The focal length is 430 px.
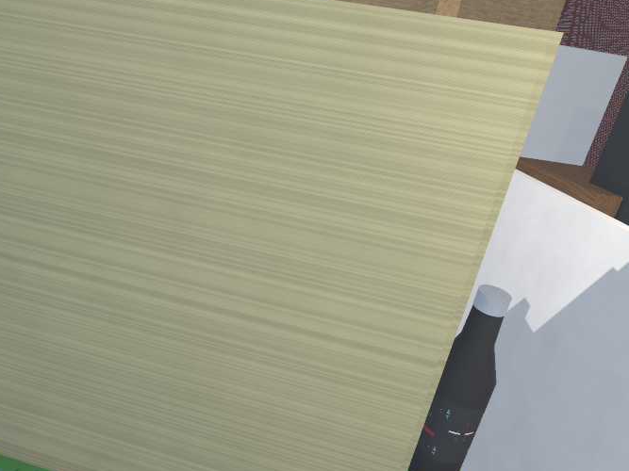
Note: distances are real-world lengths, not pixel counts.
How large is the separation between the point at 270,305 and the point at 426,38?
7.67 inches

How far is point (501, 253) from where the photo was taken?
78.2cm

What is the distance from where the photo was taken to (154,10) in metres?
0.243

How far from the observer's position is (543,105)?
2290mm

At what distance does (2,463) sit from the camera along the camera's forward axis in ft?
1.344

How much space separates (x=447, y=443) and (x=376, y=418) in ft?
0.578

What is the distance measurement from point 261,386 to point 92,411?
16.5 centimetres

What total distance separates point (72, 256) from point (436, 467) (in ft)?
1.369

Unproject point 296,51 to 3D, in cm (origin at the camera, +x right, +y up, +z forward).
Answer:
(-1.0, 10.4, 24.0)

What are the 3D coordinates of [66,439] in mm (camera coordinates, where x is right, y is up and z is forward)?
(-231, -190, 393)

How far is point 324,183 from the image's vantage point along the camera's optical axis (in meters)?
0.266

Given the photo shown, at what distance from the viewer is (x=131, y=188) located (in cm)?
28.7

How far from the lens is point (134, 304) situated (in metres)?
0.323

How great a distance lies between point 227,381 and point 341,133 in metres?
0.211

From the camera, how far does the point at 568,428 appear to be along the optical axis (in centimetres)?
59.0

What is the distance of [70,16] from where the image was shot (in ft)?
0.823

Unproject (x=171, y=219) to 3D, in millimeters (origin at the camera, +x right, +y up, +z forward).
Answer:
(-99, 11, 292)
